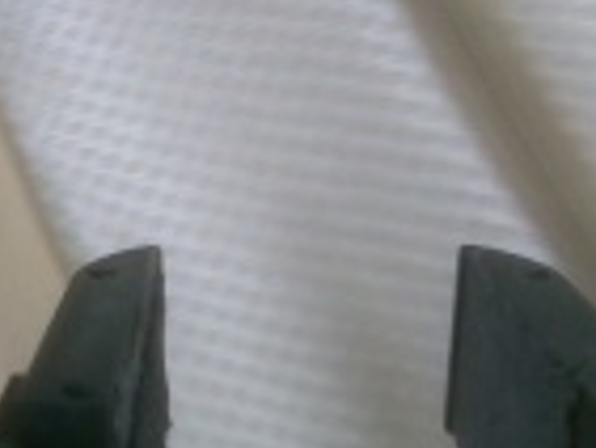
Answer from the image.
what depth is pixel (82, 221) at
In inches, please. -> 6.3 inches
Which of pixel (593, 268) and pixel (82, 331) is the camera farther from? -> pixel (593, 268)
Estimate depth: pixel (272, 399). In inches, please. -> 5.9 inches
